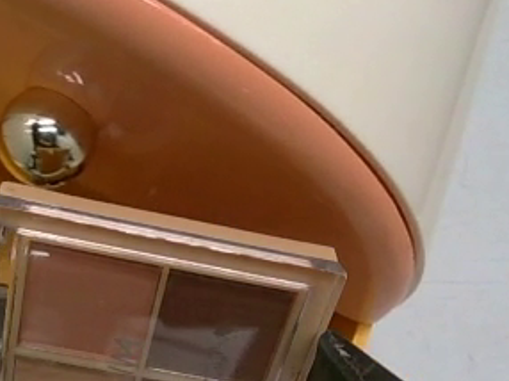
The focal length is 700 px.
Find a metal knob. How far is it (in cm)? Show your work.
Position in the image: (45, 136)
Edge pixels: (2, 118), (87, 160)
Size in pixels = √((87 − 2)² + (160 − 118)²) = 95 px
Real size ≈ 2.1 cm
Distance from the camera = focal length × real size / size in pixels = 700 × 2.1 / 95 = 15.5 cm
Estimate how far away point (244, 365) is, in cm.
14.3
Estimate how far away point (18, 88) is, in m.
0.162
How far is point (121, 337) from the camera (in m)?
0.140
